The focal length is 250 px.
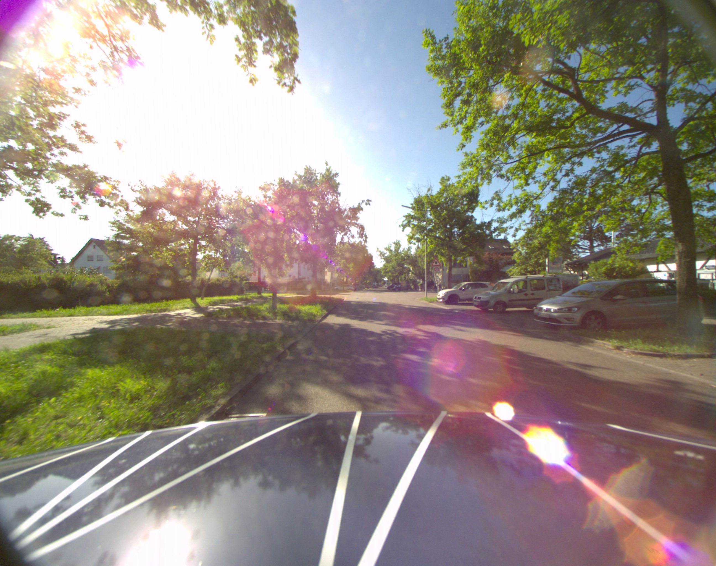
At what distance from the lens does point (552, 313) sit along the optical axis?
7977 mm

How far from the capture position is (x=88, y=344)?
5.88 m

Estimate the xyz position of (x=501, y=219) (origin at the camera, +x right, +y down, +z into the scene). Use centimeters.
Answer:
(596, -277, 1055)

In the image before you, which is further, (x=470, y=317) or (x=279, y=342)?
(x=470, y=317)

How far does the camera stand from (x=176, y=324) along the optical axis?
30.8 ft

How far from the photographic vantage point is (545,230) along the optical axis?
10440mm

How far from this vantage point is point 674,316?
7277 mm

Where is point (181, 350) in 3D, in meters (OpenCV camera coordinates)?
(-4.01, 1.45, 5.66)

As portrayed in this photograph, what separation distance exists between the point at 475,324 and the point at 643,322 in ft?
15.3

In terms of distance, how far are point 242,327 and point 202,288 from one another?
910 inches

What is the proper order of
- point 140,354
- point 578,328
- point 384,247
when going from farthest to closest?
point 384,247, point 578,328, point 140,354

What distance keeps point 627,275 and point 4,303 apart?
125 feet

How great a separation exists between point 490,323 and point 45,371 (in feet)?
40.4

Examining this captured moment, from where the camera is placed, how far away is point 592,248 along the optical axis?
38.4 metres

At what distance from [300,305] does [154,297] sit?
53.3 feet

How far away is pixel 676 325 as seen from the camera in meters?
6.12

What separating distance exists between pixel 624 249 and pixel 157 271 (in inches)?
1770

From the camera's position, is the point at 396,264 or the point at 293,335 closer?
the point at 293,335

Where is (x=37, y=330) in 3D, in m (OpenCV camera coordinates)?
(-10.47, 1.44, 8.17)

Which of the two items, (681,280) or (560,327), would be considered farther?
(560,327)

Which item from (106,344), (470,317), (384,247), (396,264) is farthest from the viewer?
(384,247)

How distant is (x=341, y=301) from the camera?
22234 millimetres

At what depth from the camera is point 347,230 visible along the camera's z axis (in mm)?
19986
